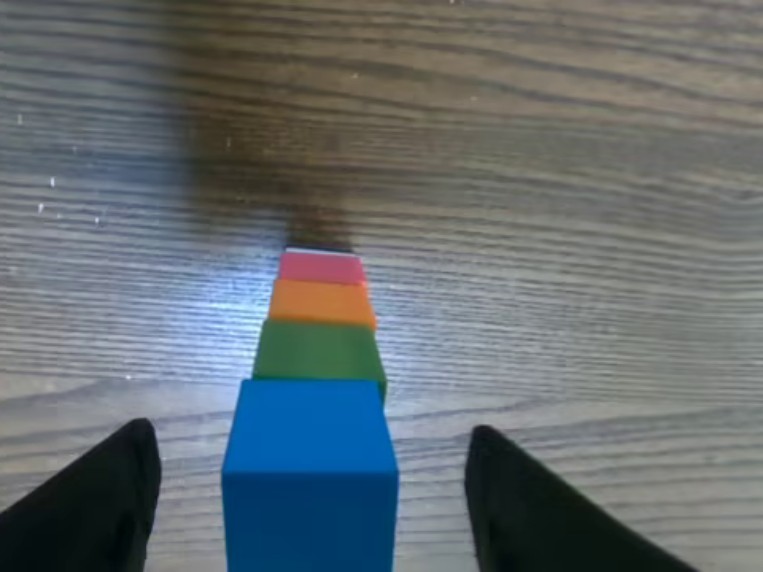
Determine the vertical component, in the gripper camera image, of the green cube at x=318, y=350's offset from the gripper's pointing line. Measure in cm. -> 1.1 up
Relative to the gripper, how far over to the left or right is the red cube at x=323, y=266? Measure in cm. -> 0.3 to the right
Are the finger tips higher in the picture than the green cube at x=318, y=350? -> No.
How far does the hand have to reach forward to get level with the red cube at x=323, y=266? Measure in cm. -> 6.9
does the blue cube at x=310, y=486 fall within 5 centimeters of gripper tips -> Yes.
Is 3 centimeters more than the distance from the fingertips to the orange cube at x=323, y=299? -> No.
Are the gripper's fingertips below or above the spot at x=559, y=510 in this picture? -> Above.
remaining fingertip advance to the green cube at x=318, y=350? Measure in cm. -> 1.7
